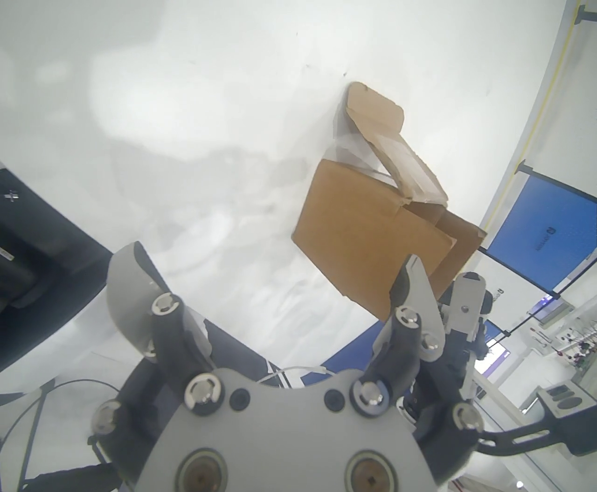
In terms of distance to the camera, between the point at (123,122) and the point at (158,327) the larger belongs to the point at (123,122).
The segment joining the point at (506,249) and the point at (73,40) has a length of 421 cm.
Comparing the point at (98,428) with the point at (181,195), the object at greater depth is the point at (181,195).
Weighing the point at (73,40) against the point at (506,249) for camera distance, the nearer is the point at (73,40).
